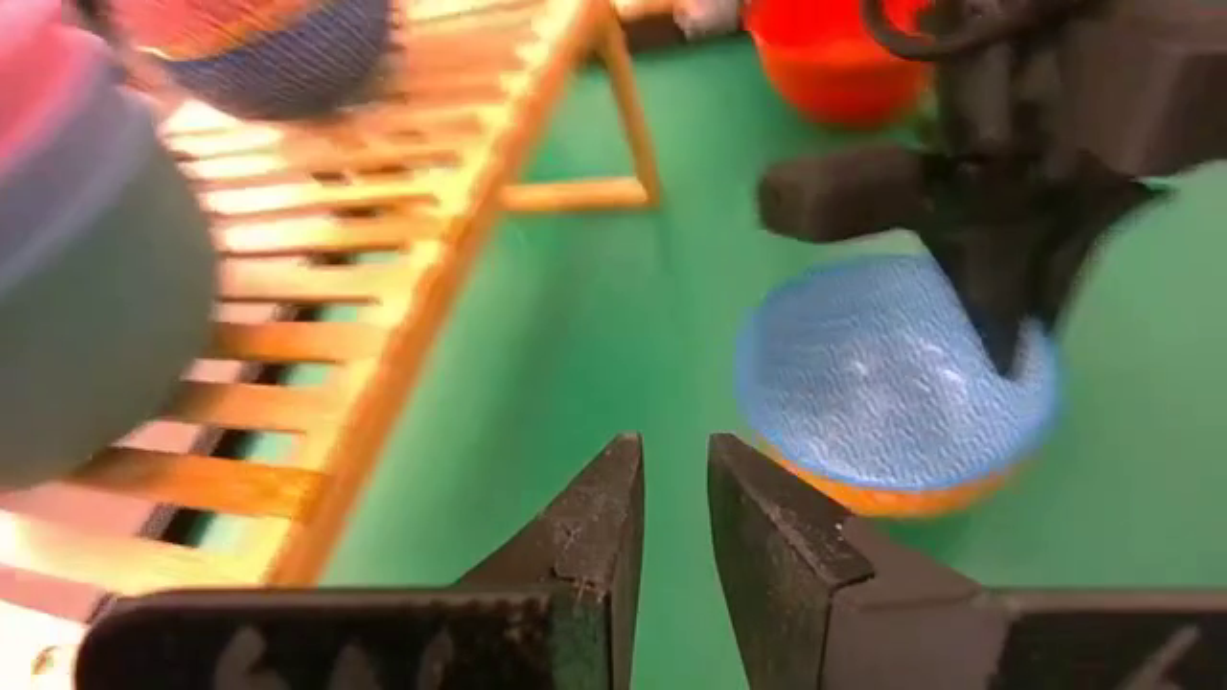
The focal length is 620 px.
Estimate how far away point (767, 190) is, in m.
0.229
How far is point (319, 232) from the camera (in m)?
0.256
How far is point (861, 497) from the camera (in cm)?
24.4
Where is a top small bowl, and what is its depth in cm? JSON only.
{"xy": [846, 83], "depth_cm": 41.3}
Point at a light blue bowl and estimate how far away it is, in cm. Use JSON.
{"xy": [108, 265], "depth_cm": 15.9}
